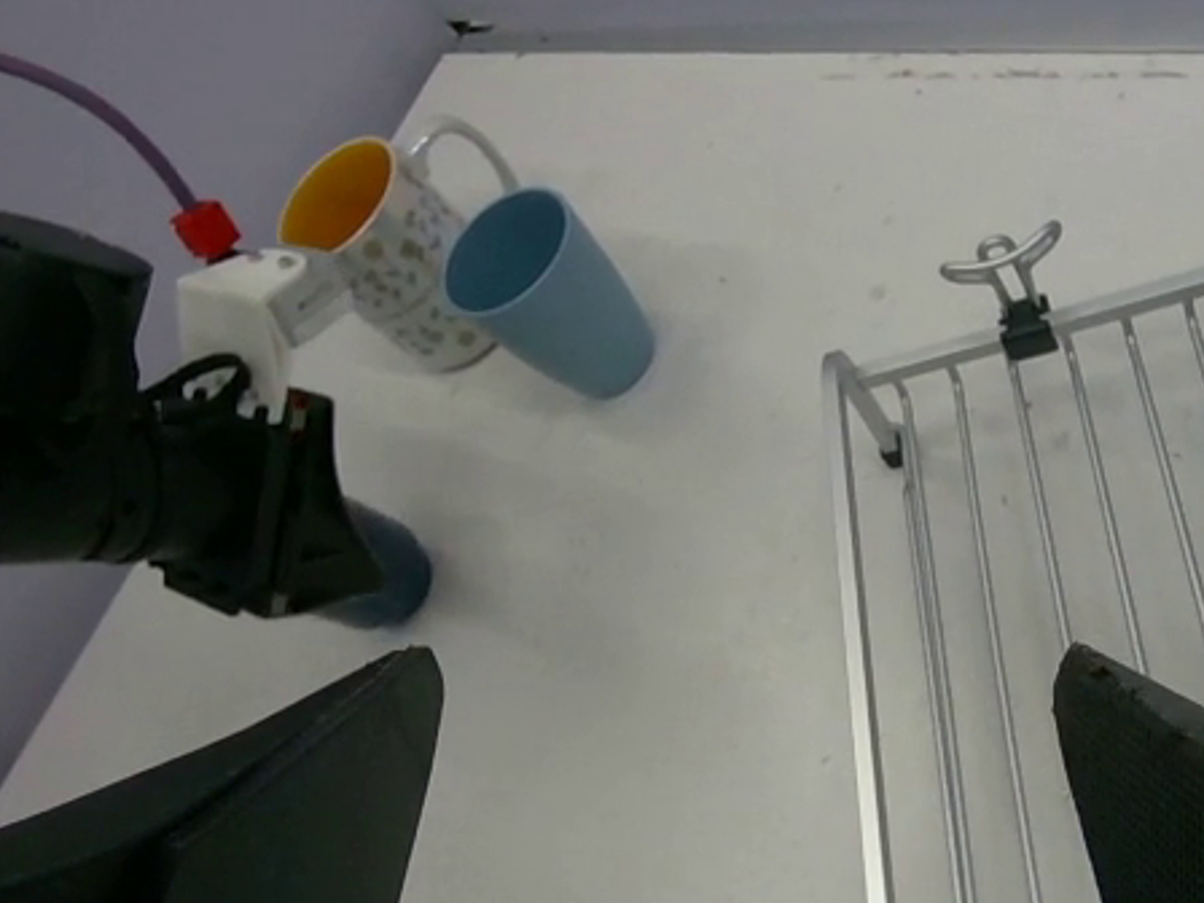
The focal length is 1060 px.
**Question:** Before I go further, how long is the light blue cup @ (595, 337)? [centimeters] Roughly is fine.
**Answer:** 12 cm

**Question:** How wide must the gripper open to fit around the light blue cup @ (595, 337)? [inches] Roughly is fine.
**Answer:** 3 in

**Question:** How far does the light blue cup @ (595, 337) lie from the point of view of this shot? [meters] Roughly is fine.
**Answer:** 0.55 m

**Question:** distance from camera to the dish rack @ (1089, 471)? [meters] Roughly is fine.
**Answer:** 0.45 m

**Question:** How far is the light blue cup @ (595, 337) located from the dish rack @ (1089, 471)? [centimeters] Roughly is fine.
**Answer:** 26 cm

